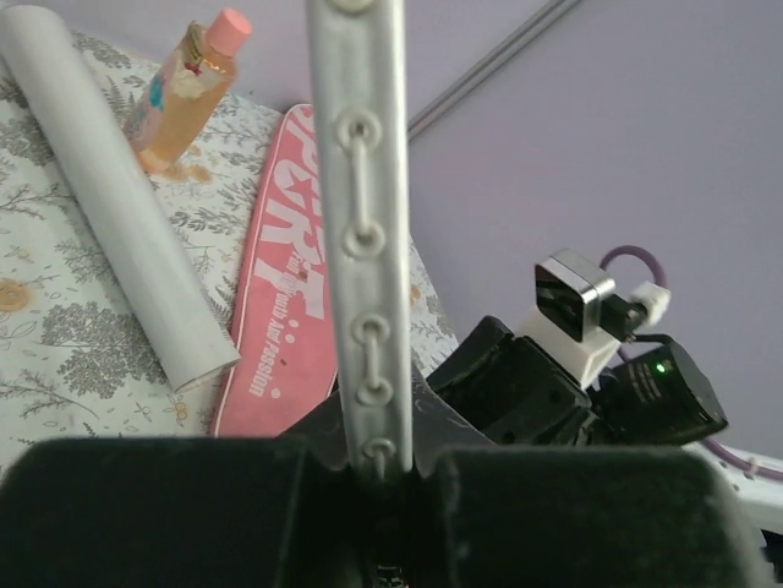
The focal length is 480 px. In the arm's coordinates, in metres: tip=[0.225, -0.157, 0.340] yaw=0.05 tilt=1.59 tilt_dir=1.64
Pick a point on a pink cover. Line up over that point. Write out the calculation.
Pink cover: at (284, 374)
Spot straight below the gripper: (36, 554)
Gap right in the picture ≈ 0.146 m
Gap up in the picture ≈ 0.200 m
Picture right, in the arm's axes = (cos(yaw), sin(yaw)) = (cos(0.05), sin(0.05)) = (0.999, 0.050)
Picture up, in the arm's axes = (-sin(yaw), cos(yaw)) = (-0.050, 0.999)
Move = gap right * picture right + gap up * picture up = 0.146 * (0.999, 0.050) + 0.200 * (-0.050, 0.999) = (0.136, 0.207) m
Goal = tip + move = (0.225, -0.157) + (0.136, 0.207) = (0.361, 0.050) m
Distance to move = sqrt(0.136^2 + 0.207^2) = 0.248 m
Lined up before moving (within 0.02 m)? 0.248 >= 0.02, so no
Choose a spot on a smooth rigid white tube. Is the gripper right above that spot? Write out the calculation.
Smooth rigid white tube: at (148, 257)
Spot straight below the gripper: (36, 554)
Gap right in the picture ≈ -0.031 m (as if seen from straight overhead; perspective puts the point's pixel right of the landing spot)
Gap up in the picture ≈ 0.229 m
Picture right, in the arm's axes = (cos(yaw), sin(yaw)) = (cos(0.05), sin(0.05)) = (0.999, 0.050)
Picture up, in the arm's axes = (-sin(yaw), cos(yaw)) = (-0.050, 0.999)
Move = gap right * picture right + gap up * picture up = -0.031 * (0.999, 0.050) + 0.229 * (-0.050, 0.999) = (-0.042, 0.227) m
Goal = tip + move = (0.225, -0.157) + (-0.042, 0.227) = (0.183, 0.070) m
Distance to move = sqrt((-0.042)^2 + 0.227^2) = 0.231 m
Lined up (within 0.02 m)? 0.231 >= 0.02, so no
